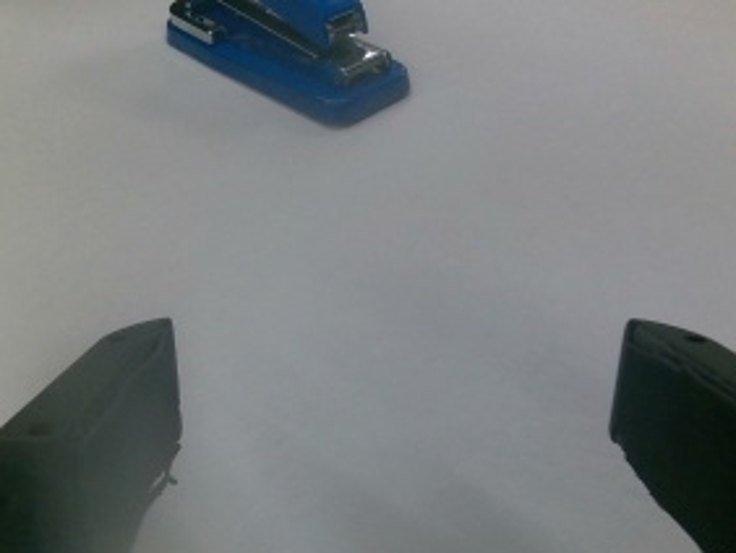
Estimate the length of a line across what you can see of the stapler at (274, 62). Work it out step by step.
Actual size ≈ 9.4 cm
Edge pixels: (204, 62), (403, 62)
Size in pixels = 403 - 204 = 199 px
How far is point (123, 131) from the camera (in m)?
0.24
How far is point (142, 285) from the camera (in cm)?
17.9
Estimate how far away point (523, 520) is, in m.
0.13
